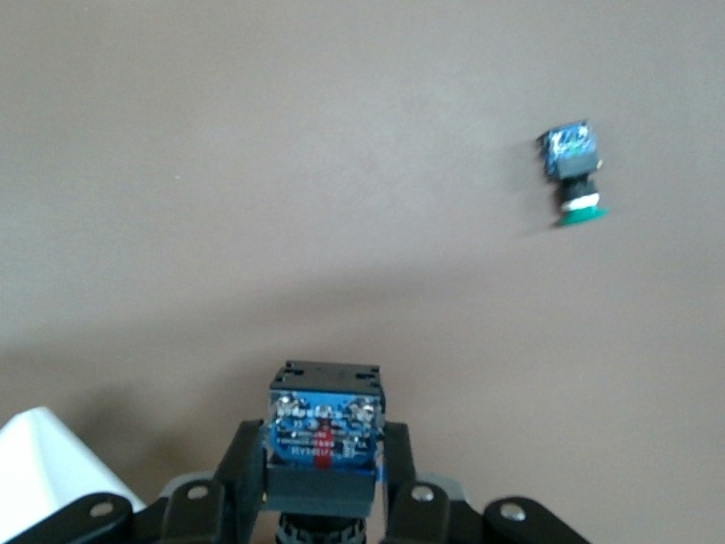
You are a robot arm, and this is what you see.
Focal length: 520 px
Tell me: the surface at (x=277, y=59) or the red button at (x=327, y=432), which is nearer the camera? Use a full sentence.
In the comparison between the surface at (x=277, y=59) and the red button at (x=327, y=432), the closer to the camera is the red button at (x=327, y=432).
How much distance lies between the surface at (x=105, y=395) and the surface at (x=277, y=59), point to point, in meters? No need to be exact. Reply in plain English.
Straight-line distance, the surface at (x=105, y=395) to the surface at (x=277, y=59): 0.33 m.
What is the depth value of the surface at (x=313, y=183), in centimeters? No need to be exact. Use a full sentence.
The distance between the lens and the surface at (x=313, y=183) is 44 cm.
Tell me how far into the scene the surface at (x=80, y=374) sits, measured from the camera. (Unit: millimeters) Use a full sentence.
The surface at (x=80, y=374) lies at roughly 454 mm from the camera.
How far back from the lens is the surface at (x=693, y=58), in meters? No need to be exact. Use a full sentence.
The distance between the lens and the surface at (x=693, y=58) is 0.42 m.
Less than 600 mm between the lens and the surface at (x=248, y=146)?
Yep
